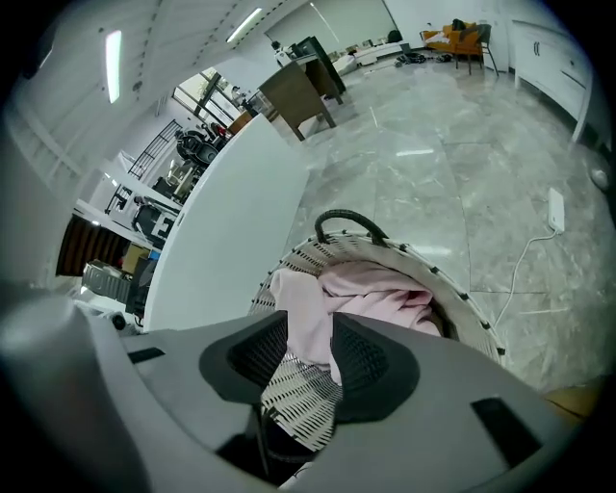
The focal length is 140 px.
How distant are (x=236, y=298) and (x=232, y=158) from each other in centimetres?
68.1

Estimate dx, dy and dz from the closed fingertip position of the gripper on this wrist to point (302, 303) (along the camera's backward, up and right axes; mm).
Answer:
(-145, -62, -5)

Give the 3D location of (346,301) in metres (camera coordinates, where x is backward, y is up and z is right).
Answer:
(-0.276, -0.124, 0.075)

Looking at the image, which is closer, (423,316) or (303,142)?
(423,316)

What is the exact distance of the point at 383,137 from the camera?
0.840 metres

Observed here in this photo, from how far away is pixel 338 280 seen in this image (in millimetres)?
301

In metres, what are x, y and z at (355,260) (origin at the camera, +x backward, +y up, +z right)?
(-0.323, -0.046, 0.105)

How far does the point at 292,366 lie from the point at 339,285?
0.806ft

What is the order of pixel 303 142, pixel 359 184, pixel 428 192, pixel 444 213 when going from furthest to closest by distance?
pixel 303 142
pixel 359 184
pixel 428 192
pixel 444 213

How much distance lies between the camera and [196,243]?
50.1 cm

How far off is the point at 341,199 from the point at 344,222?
16.3cm

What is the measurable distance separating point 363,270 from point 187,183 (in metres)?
3.532

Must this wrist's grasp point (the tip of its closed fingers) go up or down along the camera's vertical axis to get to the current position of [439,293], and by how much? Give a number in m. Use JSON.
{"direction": "down", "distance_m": 0.027}

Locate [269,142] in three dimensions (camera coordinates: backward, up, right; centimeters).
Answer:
(-78.3, 60.5, -24.3)

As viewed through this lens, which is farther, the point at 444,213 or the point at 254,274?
the point at 254,274

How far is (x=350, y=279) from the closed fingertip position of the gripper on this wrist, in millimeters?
213

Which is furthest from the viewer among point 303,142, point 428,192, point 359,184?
point 303,142

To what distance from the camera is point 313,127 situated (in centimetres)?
154.9

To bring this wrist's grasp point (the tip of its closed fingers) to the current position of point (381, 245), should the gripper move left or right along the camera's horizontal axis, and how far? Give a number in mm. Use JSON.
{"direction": "right", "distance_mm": 110}

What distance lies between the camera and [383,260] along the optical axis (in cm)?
25.5

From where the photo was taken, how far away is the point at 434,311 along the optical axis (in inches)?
8.60

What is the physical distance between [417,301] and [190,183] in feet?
12.211

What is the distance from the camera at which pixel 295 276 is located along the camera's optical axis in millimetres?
261

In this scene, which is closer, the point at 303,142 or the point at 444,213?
the point at 444,213

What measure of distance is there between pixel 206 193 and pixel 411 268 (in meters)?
0.718

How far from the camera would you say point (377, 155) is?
0.797 meters

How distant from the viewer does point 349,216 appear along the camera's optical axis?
0.578ft
